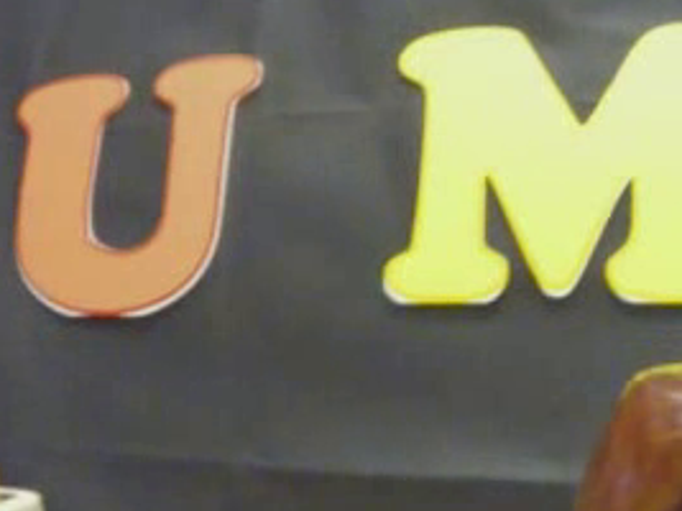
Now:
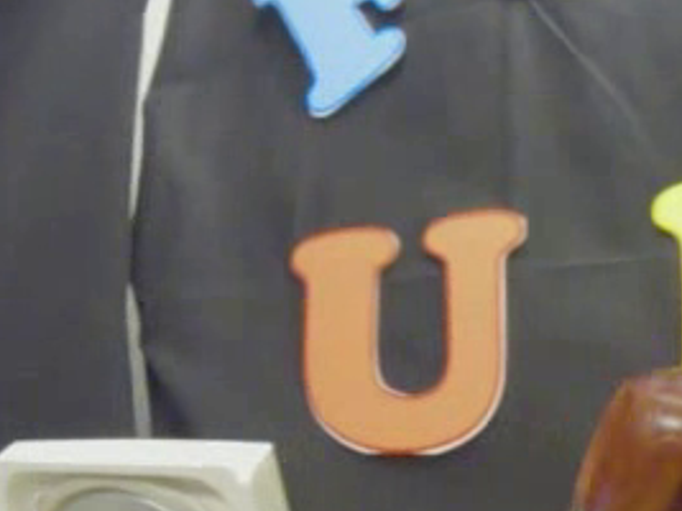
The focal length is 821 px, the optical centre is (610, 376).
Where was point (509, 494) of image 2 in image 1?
[216, 364]
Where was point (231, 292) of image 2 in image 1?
out of view
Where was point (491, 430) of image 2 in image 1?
[200, 289]
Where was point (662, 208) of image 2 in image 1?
[410, 57]
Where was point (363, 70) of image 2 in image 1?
out of view
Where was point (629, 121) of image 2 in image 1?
out of view
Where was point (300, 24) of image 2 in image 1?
out of view
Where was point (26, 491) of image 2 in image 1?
out of view
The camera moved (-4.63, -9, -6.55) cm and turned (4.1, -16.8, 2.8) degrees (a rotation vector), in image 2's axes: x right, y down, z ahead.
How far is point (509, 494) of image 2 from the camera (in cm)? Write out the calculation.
Same point in image 1: (216, 364)
Lens distortion: too large to triangulate
Depth ≈ 86.4 cm
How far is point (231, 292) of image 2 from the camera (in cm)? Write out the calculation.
Same point in image 1: out of view, so can't triangulate
Depth ≈ 96.2 cm
